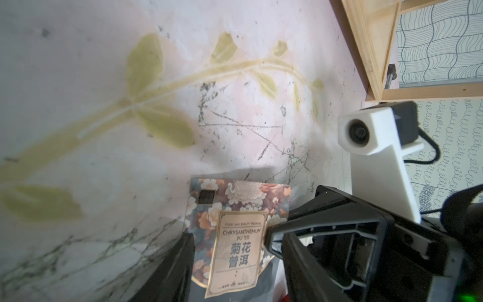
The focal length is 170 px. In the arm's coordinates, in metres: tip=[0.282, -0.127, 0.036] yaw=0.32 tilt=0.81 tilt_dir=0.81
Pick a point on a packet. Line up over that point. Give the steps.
Packet: at (240, 235)
Going straight down, the gripper lands at: (222, 231)
Gap right in the image ≈ 0.014 m
Gap up in the image ≈ -0.007 m
Image right, in the arm's axes = (cos(yaw), sin(yaw)) = (cos(0.32), sin(0.32)) = (0.949, 0.315)
Image up, in the arm's axes = (-sin(yaw), cos(yaw)) = (-0.315, 0.949)
Move = gap right * image right + gap up * image up = 0.014 * (0.949, 0.315) + (-0.007) * (-0.315, 0.949) = (0.015, -0.002) m
Goal = tip + move = (0.282, -0.127) + (0.015, -0.002) = (0.297, -0.129) m
Length of the move = sqrt(0.015^2 + (-0.002)^2) = 0.015 m
Lined up already (within 0.02 m)? 0.015 < 0.02, so yes
